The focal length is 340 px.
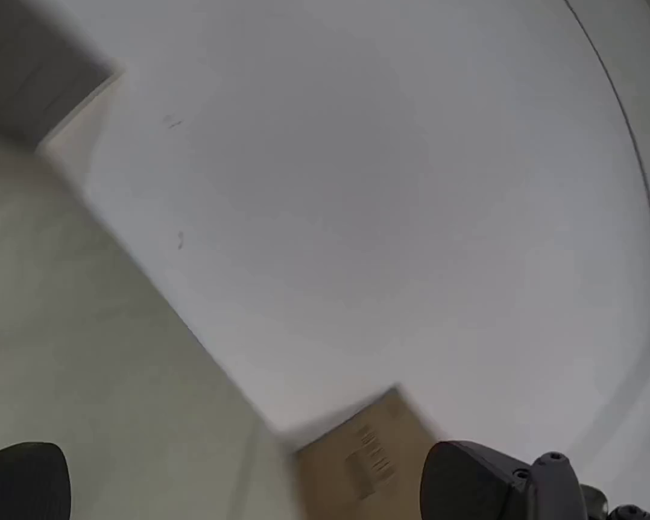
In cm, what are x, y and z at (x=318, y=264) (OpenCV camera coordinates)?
(-2.0, 1.4, 115.3)

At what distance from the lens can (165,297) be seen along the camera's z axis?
1.032 meters

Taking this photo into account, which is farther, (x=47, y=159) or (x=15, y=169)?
(x=47, y=159)

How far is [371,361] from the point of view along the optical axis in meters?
1.248

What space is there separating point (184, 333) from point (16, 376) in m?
0.760

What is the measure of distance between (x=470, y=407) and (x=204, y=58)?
1721mm

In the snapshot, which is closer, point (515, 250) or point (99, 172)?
point (99, 172)

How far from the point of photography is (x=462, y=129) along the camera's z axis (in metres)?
1.235

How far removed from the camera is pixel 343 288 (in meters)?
1.186

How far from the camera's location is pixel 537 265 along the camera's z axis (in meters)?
1.394

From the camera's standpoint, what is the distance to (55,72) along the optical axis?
24.27 inches

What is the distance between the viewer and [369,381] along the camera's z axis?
1.257m

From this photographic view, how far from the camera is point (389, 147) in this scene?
1.170 metres

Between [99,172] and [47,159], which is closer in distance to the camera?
[47,159]

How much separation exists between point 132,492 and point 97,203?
3.009ft

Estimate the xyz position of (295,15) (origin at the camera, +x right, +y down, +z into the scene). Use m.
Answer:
(-0.056, -0.874, 1.036)

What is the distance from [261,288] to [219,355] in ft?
0.909

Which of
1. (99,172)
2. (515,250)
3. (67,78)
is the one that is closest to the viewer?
(67,78)

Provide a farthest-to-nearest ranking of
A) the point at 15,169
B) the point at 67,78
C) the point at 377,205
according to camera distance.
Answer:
1. the point at 377,205
2. the point at 67,78
3. the point at 15,169

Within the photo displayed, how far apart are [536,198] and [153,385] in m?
1.594

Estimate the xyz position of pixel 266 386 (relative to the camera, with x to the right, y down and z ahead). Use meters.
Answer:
(-0.200, 0.453, 1.158)

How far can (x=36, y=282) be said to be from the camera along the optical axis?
427 mm

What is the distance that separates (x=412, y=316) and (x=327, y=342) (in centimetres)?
33.7
